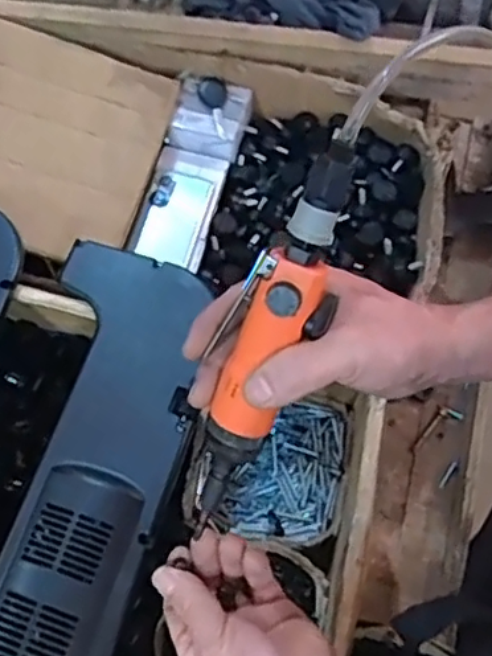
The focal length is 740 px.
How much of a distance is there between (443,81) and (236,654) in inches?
26.94

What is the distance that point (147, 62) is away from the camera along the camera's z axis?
34.50 inches

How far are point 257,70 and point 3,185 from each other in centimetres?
32.6

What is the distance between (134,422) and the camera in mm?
640

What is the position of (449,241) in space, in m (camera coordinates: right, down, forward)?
(0.266, -0.115, 0.983)

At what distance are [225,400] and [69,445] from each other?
8.80 inches

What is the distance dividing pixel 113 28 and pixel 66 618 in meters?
0.636

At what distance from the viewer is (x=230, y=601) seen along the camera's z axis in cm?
53.5

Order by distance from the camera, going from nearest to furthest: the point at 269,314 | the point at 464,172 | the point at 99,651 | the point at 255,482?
the point at 269,314
the point at 99,651
the point at 255,482
the point at 464,172

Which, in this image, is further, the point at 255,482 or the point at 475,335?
the point at 255,482

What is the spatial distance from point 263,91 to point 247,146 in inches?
2.64

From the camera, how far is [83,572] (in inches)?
22.87

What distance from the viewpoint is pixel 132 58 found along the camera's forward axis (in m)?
0.872

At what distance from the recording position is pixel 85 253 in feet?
2.291

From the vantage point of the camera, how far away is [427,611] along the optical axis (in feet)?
1.675

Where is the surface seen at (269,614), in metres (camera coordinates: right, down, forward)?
(0.016, 0.202, 0.536)

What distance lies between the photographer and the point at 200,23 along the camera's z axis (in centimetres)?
83.7

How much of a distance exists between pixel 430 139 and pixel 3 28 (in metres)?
0.503

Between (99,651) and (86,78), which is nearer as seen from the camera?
(99,651)

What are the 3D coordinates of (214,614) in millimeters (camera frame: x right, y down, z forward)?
(-22, 192, 507)

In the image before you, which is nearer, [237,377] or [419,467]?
[237,377]

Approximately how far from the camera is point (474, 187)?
100.4 centimetres

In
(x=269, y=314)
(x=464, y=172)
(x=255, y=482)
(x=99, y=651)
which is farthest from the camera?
(x=464, y=172)
